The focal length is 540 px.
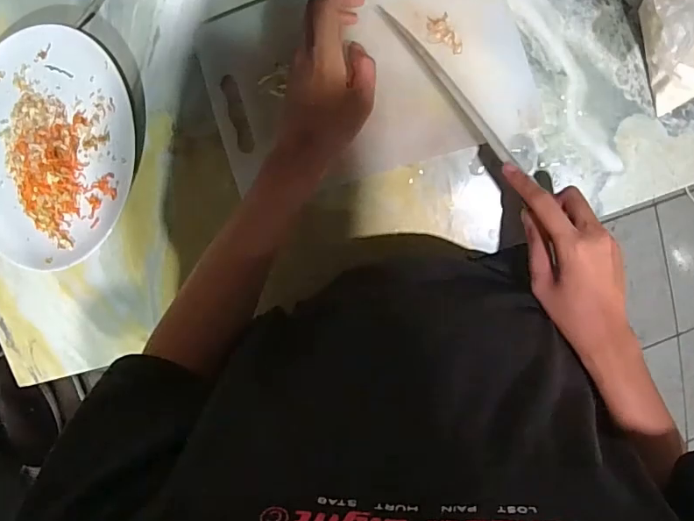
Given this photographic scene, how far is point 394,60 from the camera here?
45.6 cm

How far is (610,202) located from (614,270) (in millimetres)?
116

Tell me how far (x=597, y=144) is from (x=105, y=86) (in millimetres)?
493

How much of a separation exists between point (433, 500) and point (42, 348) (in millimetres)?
558

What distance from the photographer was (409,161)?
491 mm

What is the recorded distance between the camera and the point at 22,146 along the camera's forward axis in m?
0.507

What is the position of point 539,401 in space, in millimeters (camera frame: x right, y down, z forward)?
(114, 85, 300)

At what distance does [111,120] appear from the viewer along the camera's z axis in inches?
19.68

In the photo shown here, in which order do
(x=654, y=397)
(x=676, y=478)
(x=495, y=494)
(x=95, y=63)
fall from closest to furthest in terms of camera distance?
(x=495, y=494), (x=676, y=478), (x=654, y=397), (x=95, y=63)

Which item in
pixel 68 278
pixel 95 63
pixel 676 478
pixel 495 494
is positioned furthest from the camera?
pixel 68 278

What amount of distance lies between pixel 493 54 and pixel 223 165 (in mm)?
275

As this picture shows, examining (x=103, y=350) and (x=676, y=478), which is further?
(x=103, y=350)

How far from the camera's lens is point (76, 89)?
503mm

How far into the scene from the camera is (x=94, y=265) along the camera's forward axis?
21.71 inches

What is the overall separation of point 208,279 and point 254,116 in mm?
166

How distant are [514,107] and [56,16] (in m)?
0.499

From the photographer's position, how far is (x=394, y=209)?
1.648 ft

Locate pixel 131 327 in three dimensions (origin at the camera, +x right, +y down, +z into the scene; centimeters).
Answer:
(-24.0, 7.7, 56.7)

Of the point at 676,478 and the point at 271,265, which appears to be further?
the point at 271,265

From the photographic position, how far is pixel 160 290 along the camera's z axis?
1.805 ft

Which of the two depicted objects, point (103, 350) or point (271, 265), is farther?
point (103, 350)

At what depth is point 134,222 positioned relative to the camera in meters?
0.535

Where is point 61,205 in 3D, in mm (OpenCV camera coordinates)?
(-311, -57, 526)
